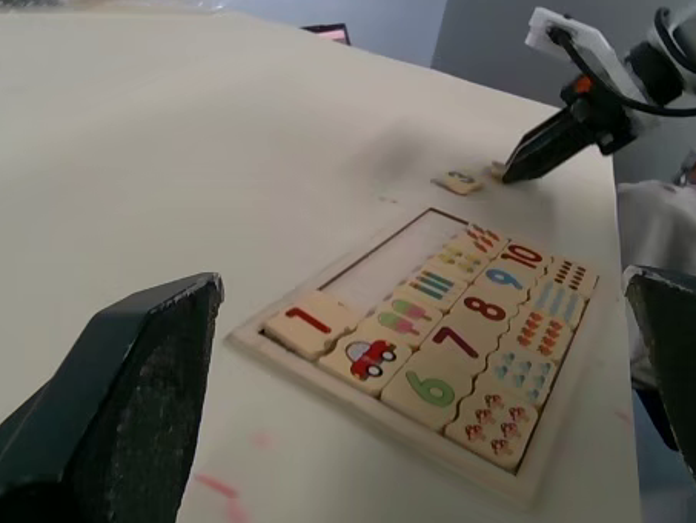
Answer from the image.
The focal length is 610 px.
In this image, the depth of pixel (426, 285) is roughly 31.2cm.
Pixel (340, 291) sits 29.7cm from the camera.
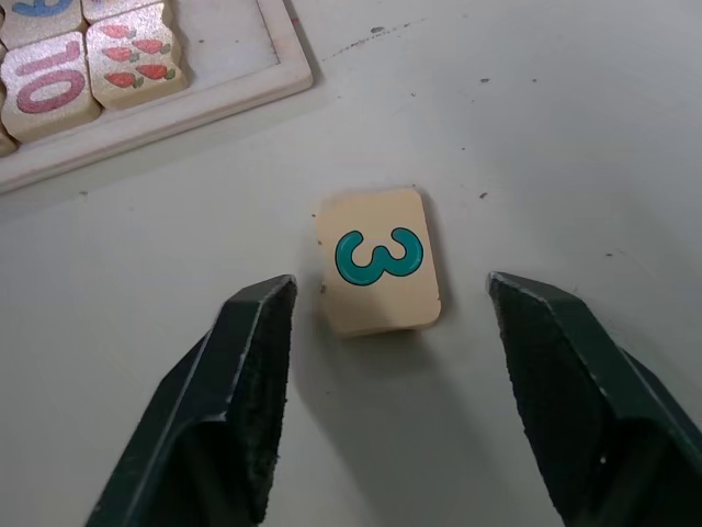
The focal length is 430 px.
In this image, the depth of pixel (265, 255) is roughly 11.0cm.
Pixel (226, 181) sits 12.1cm from the camera.
